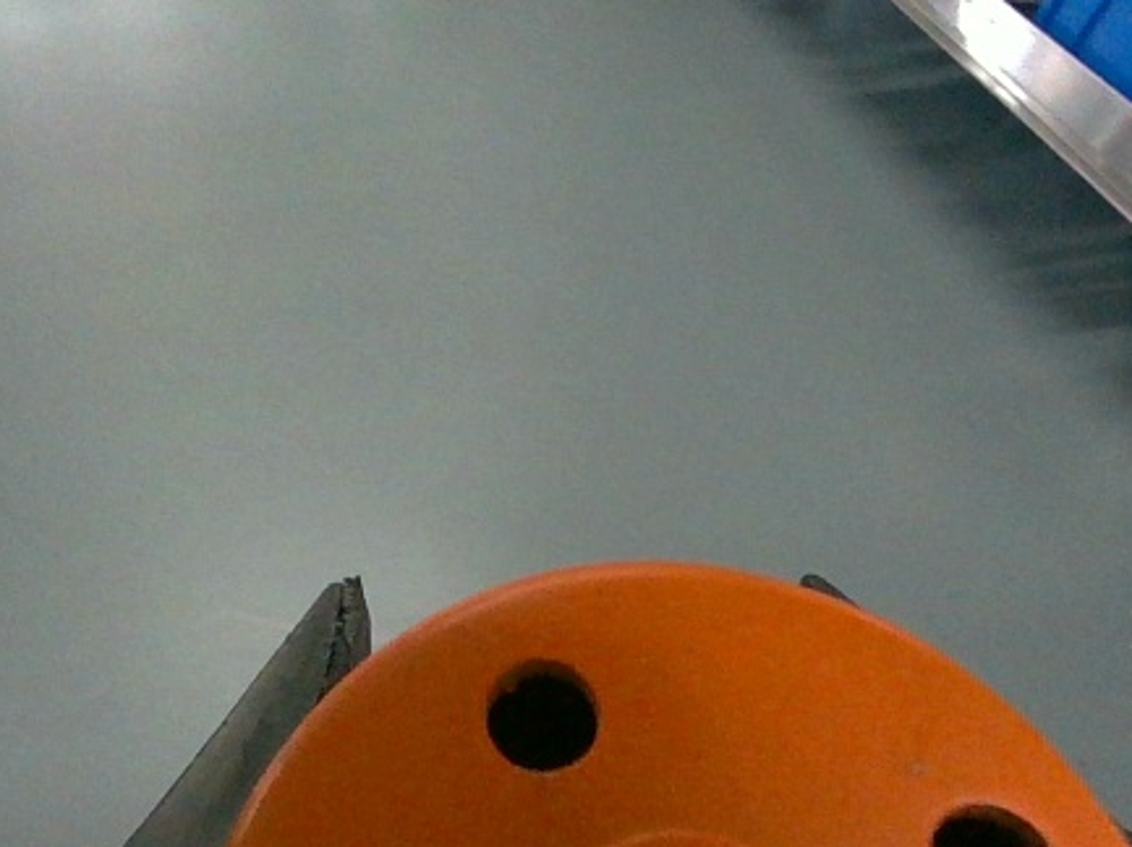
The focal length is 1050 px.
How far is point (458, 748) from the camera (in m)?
0.068
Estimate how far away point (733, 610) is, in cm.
6.8
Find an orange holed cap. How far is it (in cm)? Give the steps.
Location: (694, 827)
Opposite edges: (249, 805), (1096, 805)
Span in the image = 1096 − 249 = 847 px
Actual span ≈ 5.3 cm
Depth = focal length × actual span ÷ span in the image = 1050 × 5.3 ÷ 847 = 6.6 cm
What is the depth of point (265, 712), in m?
0.080
